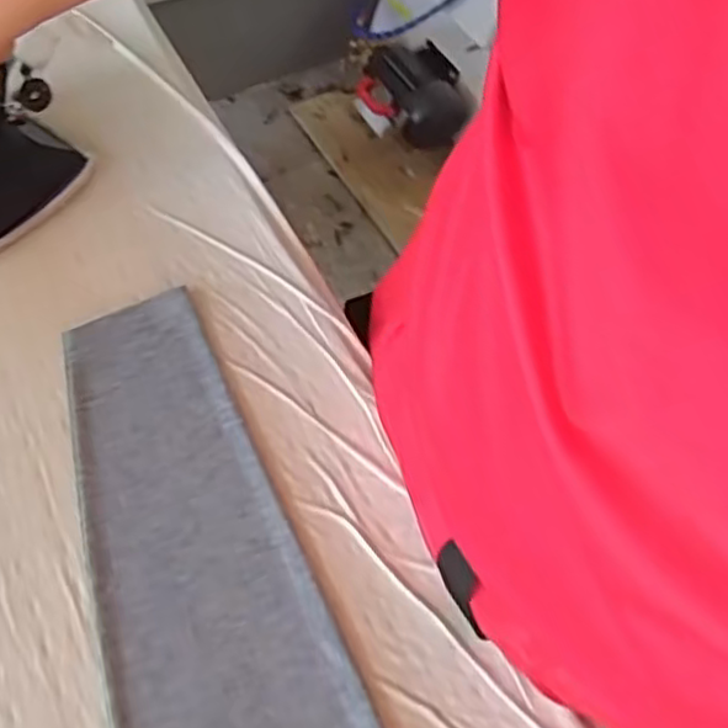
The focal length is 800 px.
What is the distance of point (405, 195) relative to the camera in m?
1.67

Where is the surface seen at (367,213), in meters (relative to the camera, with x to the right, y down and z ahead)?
(0.003, -0.315, 1.659)

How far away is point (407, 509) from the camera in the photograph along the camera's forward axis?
0.51 metres

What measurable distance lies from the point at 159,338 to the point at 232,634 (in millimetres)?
179

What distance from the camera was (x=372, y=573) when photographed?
48.9 cm

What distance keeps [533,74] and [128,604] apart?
334 mm

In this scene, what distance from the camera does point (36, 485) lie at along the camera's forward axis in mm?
457

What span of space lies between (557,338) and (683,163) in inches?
3.18

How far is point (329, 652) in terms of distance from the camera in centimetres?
45.9

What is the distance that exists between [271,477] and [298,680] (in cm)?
10.6

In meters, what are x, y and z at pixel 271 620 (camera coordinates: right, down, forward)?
(-0.054, 0.132, 0.460)

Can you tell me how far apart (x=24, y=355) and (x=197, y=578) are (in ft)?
0.57

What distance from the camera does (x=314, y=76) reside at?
175.4 centimetres

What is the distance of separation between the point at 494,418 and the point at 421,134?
1249 mm

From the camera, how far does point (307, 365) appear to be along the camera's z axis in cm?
53.5

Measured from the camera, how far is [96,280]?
52.3 centimetres

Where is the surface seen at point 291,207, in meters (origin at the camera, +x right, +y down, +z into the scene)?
(-0.154, -0.331, 1.657)

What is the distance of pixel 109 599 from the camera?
43.9cm
